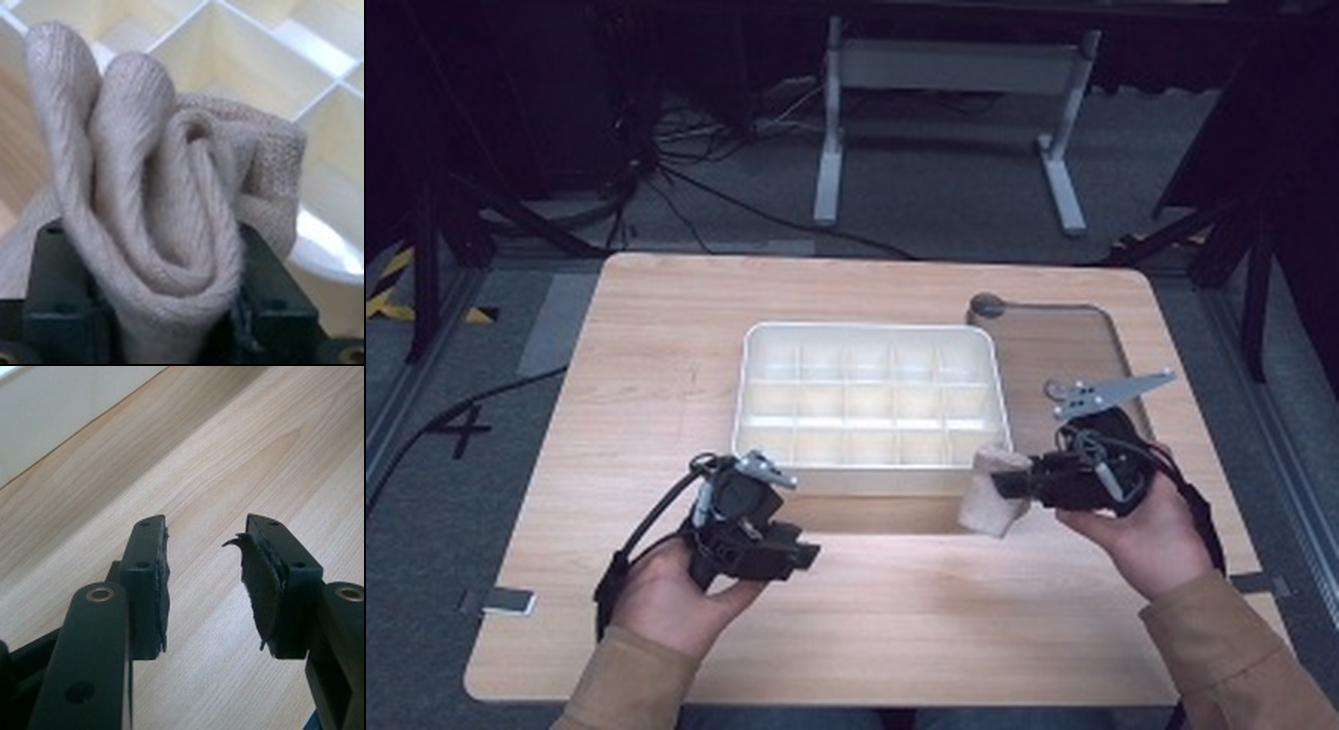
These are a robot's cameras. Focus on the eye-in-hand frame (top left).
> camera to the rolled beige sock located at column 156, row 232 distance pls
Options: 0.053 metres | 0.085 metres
0.085 metres
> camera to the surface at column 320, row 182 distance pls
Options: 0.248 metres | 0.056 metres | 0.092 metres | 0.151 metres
0.248 metres
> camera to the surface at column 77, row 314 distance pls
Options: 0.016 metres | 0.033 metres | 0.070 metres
0.070 metres
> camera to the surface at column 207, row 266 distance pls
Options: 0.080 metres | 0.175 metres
0.080 metres
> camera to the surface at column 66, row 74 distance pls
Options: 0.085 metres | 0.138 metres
0.085 metres
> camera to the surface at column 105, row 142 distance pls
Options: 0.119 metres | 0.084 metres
0.084 metres
